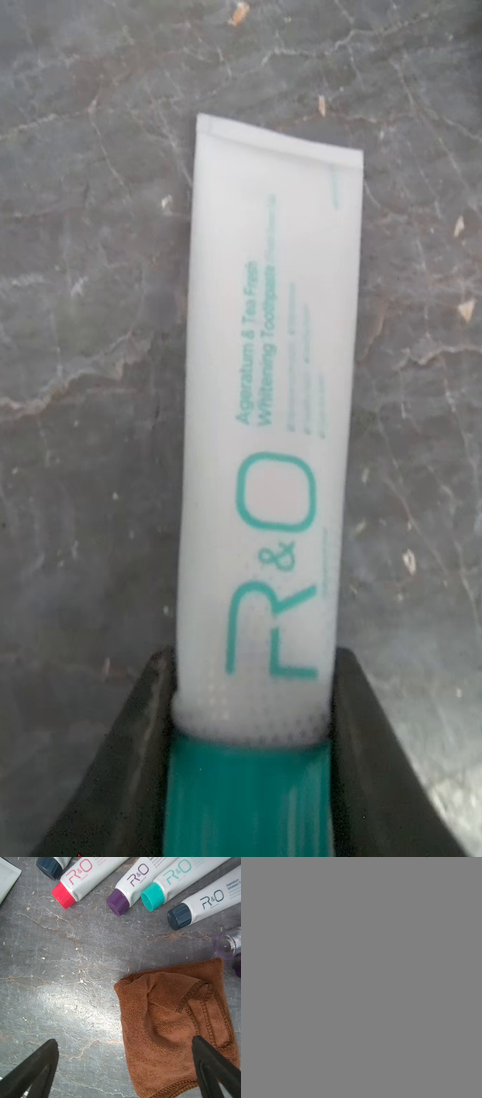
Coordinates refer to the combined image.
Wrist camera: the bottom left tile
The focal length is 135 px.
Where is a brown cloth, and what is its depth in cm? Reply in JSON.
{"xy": [169, 1015], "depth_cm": 16.9}
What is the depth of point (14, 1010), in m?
0.230
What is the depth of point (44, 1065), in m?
0.082
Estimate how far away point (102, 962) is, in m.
0.211
